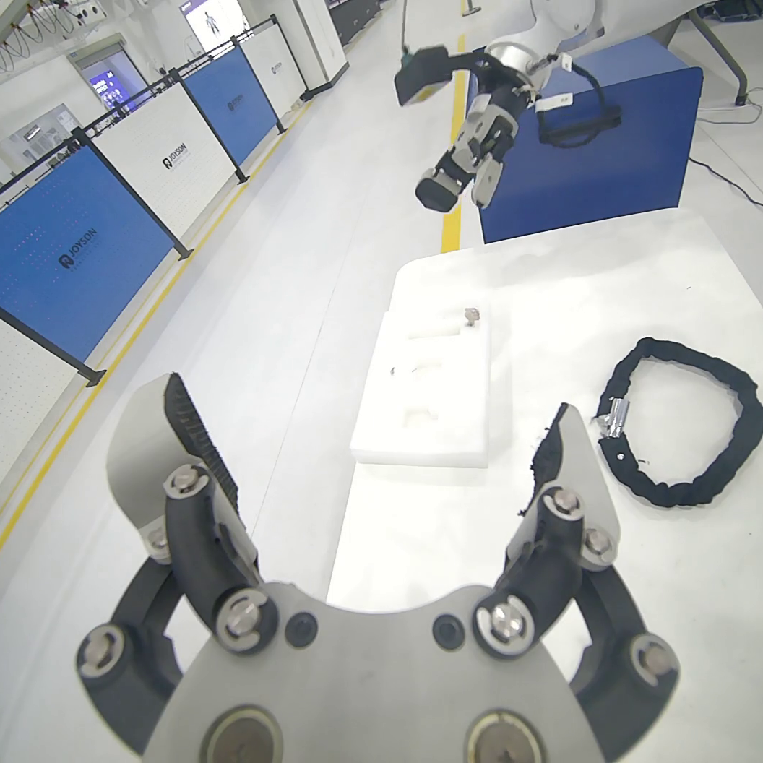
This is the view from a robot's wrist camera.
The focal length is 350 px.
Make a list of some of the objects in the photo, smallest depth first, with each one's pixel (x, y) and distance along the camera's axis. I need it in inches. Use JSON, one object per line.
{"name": "small metal part", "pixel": [248, 734], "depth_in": 1.7}
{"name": "small metal part", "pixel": [104, 647], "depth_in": 2.2}
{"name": "small metal part", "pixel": [651, 656], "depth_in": 2.3}
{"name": "small metal part", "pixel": [565, 503], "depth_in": 3.3}
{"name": "small metal part", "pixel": [615, 420], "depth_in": 16.4}
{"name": "white foam block", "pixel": [424, 402], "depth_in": 21.2}
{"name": "blue box", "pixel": [639, 165], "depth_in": 25.1}
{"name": "white barrier panel", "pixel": [165, 149], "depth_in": 122.0}
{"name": "blue barrier panel", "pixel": [227, 91], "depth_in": 150.4}
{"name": "wall-mounted screen", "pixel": [213, 22], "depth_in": 177.5}
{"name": "white barrier panel", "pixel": [271, 60], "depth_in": 177.9}

